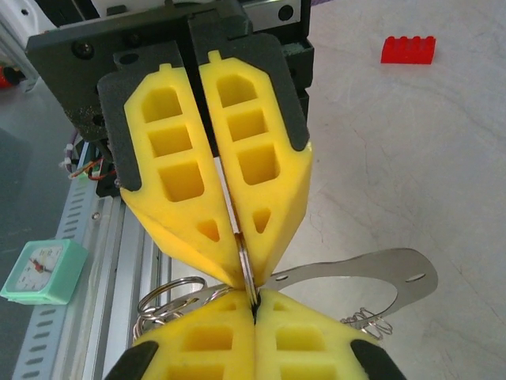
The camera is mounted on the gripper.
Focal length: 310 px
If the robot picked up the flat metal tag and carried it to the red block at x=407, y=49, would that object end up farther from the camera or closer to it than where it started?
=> farther
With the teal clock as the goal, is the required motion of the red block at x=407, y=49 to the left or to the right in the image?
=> left
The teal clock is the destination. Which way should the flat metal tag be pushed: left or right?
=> left
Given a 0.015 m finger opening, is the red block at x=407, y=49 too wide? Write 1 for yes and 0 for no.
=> 1
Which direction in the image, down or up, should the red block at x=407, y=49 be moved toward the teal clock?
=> down
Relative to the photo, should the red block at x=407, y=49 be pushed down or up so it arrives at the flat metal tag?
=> down
